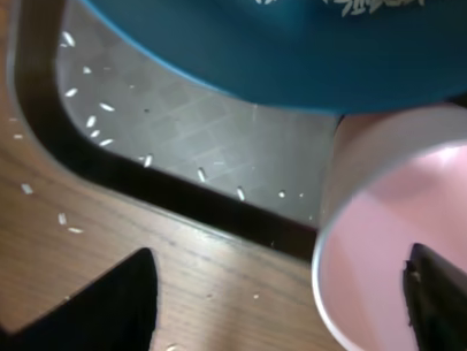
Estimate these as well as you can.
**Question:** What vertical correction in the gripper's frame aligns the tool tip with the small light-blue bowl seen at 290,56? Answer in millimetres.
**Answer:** up by 42

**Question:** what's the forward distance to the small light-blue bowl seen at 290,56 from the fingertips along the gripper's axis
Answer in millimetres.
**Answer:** 67

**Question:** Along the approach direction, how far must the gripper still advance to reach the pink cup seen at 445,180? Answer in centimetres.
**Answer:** 7.5

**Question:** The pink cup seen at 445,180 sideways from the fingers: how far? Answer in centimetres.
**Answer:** right by 7.7

